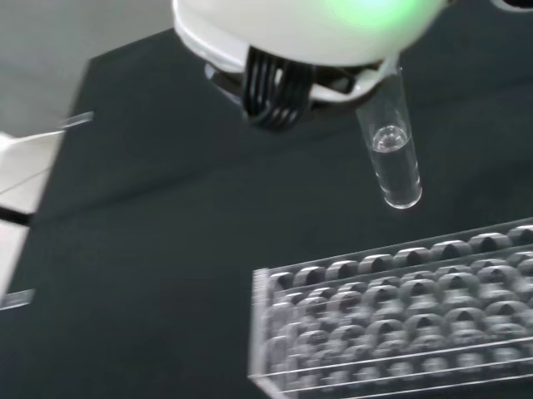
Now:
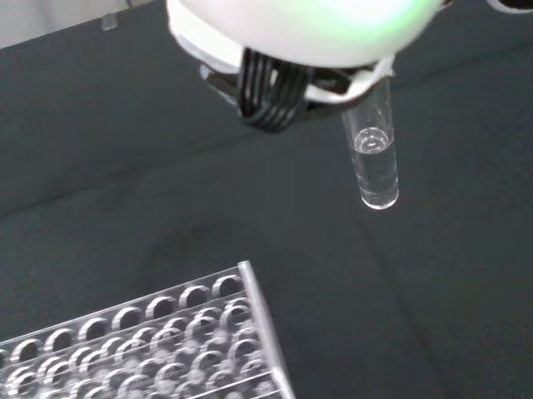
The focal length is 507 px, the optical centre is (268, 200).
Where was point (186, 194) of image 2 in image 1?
[499, 130]
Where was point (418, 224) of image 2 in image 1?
out of view
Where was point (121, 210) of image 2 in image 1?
[423, 144]
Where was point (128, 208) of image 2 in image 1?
[431, 142]
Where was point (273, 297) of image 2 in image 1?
out of view
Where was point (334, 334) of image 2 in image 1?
out of view
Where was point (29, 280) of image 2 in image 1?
[337, 205]
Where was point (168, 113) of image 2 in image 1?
[464, 46]
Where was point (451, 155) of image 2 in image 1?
out of view
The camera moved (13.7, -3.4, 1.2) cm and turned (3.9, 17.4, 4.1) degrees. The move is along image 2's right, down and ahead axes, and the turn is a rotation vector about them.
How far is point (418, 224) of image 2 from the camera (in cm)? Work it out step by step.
In image 1: out of view, so can't triangulate
Depth by eye ≈ 43.8 cm
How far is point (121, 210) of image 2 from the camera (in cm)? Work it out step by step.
In image 1: (423, 144)
Lens distortion: small
Corrected for the turn = (423, 144) rotated by (-3.9, -17.4, -4.1) degrees = (261, 176)
Shift in x = 261 − 121 = 140 px
Pixels from centre = 261 − 268 = -7 px
Depth = (focal length × move right − pixels from centre × move ahead) ÷ shift = (507 × 13.7 − (-7) × 1.2) ÷ 140 = (6945.9 − (-8.4)) ÷ 140 = 6954.3 ÷ 140 = 49.7 cm
